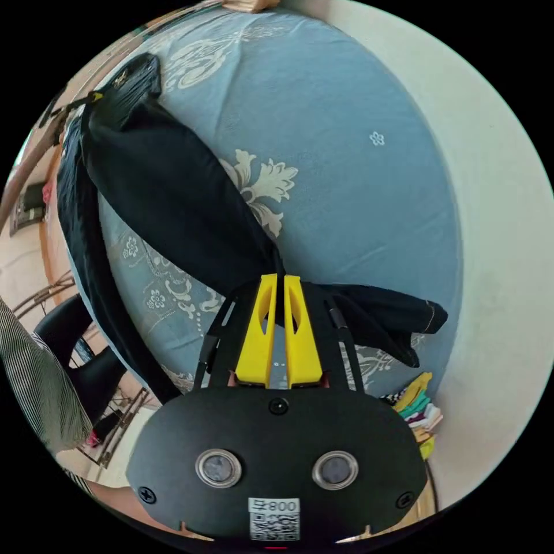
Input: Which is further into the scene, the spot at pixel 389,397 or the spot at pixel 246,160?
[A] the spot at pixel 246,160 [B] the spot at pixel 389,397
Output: [B] the spot at pixel 389,397
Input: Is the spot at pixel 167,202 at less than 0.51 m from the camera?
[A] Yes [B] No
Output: [A] Yes
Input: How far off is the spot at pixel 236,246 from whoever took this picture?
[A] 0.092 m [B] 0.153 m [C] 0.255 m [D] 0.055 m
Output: [C] 0.255 m
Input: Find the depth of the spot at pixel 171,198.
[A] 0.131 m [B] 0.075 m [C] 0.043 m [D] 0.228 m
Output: [D] 0.228 m
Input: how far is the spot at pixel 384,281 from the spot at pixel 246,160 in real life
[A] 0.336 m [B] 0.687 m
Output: [A] 0.336 m
